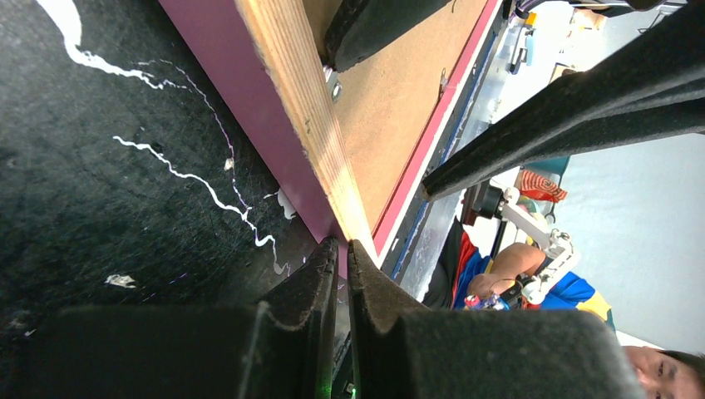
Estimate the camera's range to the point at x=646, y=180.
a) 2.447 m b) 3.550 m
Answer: a)
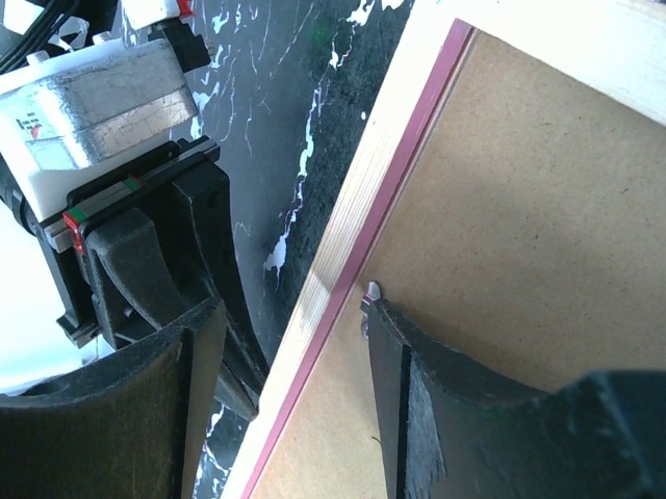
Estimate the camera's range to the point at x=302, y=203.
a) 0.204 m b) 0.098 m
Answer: a)
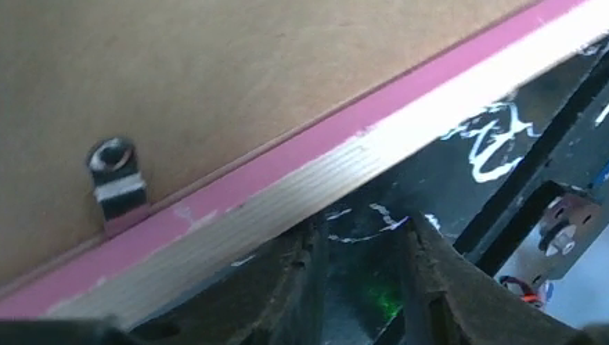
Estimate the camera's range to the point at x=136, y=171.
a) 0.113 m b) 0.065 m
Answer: a)
